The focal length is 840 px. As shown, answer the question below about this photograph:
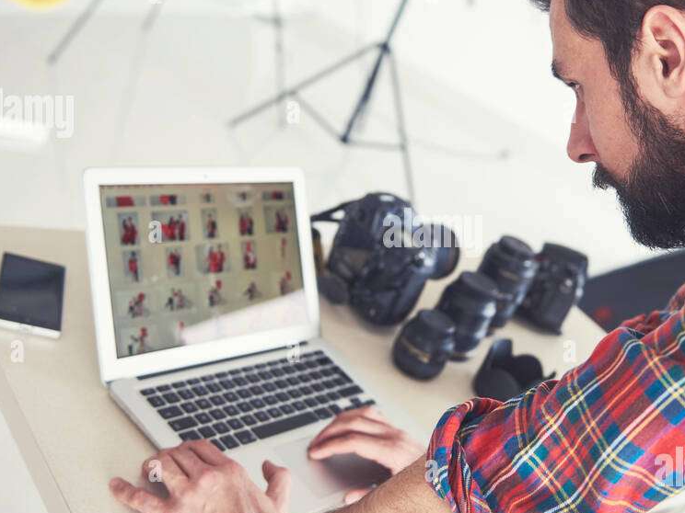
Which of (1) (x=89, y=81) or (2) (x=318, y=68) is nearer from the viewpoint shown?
(1) (x=89, y=81)

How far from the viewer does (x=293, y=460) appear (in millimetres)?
1005

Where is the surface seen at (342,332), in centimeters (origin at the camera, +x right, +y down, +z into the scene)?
(0, 12, 131)

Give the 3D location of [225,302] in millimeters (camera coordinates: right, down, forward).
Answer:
(-156, 63, 1157)

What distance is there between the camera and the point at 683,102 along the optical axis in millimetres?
859

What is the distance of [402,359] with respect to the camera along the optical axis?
4.03 feet

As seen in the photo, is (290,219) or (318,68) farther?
(318,68)

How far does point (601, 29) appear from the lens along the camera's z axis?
91 cm

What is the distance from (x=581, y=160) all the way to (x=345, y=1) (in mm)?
4456

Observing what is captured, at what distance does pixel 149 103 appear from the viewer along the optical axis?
3515 mm

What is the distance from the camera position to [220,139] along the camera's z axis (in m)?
3.45

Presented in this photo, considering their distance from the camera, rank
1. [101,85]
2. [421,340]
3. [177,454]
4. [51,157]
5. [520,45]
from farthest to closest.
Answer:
[520,45] > [101,85] > [51,157] > [421,340] > [177,454]

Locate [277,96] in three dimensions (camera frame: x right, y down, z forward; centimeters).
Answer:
(-29, -74, 398)

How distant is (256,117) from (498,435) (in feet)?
10.5

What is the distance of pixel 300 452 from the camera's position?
3.34ft

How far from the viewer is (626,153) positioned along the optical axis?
94 centimetres

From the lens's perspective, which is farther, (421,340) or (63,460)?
(421,340)

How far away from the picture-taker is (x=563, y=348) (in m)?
1.42

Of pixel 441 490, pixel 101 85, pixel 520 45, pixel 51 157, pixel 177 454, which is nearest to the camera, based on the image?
pixel 441 490

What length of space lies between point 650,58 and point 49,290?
32.9 inches

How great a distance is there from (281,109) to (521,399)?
133 inches

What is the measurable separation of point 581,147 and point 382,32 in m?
4.21

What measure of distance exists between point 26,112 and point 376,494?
269 cm
